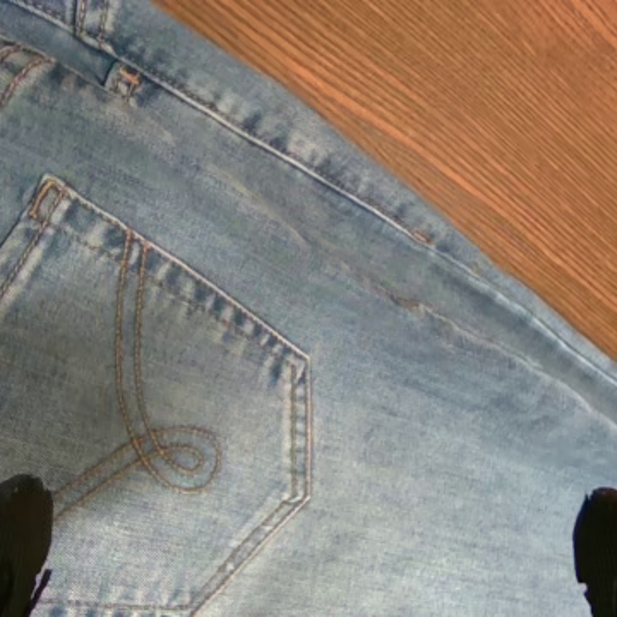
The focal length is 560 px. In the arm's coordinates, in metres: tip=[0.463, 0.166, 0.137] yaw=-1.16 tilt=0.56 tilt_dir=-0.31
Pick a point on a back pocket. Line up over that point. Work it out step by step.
Back pocket: pixel (110, 377)
Going straight down, the gripper lands at: (182, 375)
Error right in the image ≈ -0.028 m
Error up in the image ≈ 0.001 m
Image right, in the arm's axes = (cos(yaw), sin(yaw)) = (cos(-1.16), sin(-1.16)) = (0.399, -0.917)
Image up, in the arm's axes = (-sin(yaw), cos(yaw)) = (0.917, 0.399)
Move = error right × image right + error up × image up = -0.028 × (0.399, -0.917) + 0.001 × (0.917, 0.399) = (-0.010, 0.026) m
Goal = tip + move = (0.463, 0.166) + (-0.010, 0.026) = (0.453, 0.192) m
Distance to move = √((-0.010)² + 0.026²) = 0.028 m
Lined up before moving (within 0.02 m)? 0.028 ≥ 0.02, so no
